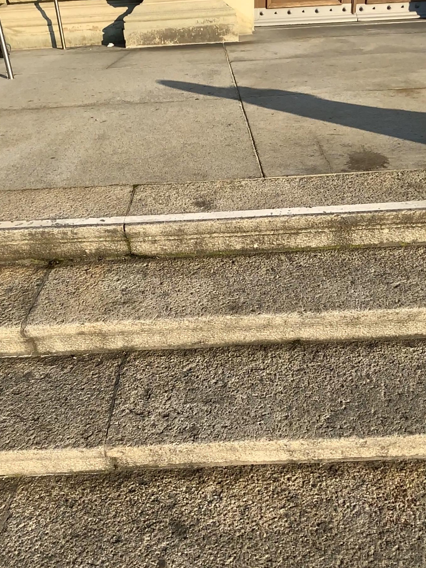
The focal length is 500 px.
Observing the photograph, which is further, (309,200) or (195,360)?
(309,200)

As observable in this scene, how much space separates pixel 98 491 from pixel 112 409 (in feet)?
0.64

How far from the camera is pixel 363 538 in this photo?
1106 mm

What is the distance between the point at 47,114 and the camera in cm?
287

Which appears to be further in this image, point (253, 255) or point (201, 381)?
point (253, 255)

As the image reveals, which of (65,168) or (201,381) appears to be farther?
(65,168)

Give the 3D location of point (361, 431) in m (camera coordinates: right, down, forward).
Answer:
(0.35, 0.35, 1.18)

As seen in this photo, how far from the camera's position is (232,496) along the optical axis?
47.4 inches

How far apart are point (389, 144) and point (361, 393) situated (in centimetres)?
124

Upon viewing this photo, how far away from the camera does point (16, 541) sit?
3.74 feet

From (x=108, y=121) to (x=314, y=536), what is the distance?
227 cm

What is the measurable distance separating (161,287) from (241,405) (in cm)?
43

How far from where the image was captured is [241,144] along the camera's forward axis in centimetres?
220

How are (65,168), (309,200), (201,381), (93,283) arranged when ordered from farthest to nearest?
(65,168) > (309,200) > (93,283) > (201,381)

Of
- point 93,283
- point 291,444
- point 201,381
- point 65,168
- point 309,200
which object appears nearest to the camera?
point 291,444

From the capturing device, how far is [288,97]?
9.68 feet

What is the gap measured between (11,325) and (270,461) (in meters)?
0.79

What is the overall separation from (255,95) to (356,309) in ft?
6.83

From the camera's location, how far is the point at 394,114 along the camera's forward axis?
255cm

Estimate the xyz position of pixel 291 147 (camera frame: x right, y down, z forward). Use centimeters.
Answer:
(34, -59, 214)

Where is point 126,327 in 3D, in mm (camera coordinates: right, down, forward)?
(-240, 122, 1389)

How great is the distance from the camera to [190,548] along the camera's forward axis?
3.61ft

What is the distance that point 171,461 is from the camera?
4.06ft
